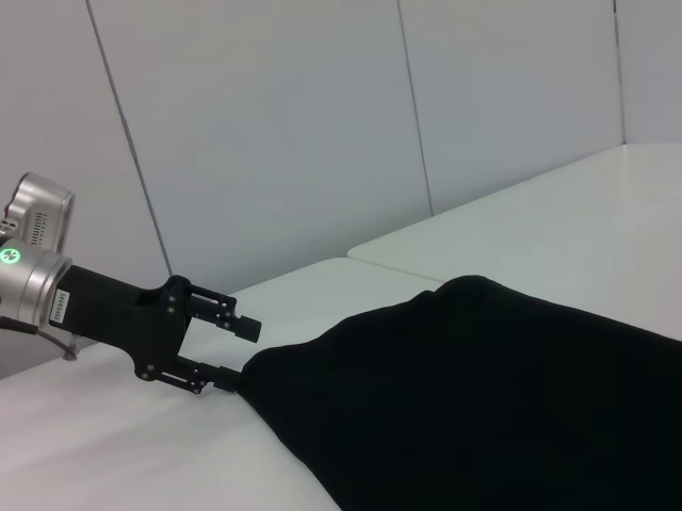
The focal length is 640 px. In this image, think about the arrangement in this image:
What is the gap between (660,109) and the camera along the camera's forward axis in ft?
3.449

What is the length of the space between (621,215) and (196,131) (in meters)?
0.528

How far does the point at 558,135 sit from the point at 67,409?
84.6 cm

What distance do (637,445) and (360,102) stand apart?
64.5 cm

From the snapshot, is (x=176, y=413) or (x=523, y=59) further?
(x=523, y=59)

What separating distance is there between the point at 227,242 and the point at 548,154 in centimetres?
55.7

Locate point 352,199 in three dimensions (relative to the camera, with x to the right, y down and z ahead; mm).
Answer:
(7, -84, 928)

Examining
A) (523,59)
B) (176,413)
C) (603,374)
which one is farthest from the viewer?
(523,59)

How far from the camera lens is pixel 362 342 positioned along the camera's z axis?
1.814ft

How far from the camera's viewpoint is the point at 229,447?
0.461 m

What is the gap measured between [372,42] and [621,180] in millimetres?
404

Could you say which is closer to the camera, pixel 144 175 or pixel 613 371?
pixel 613 371

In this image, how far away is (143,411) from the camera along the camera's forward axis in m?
0.544

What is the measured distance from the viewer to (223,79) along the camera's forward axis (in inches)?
32.10

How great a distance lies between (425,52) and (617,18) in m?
0.361

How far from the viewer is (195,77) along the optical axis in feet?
2.624

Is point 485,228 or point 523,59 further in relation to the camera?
point 523,59

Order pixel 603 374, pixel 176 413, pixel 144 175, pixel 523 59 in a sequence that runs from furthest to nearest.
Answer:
pixel 523 59 → pixel 144 175 → pixel 176 413 → pixel 603 374

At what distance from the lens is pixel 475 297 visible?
61.3 cm

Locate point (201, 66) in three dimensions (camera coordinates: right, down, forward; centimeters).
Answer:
(-17.9, -23.6, 80.1)

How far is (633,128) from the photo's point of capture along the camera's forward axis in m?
1.102

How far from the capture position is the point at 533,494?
0.344 meters

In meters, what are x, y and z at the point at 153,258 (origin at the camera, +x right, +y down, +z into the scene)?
(-0.244, 0.001, 0.816)
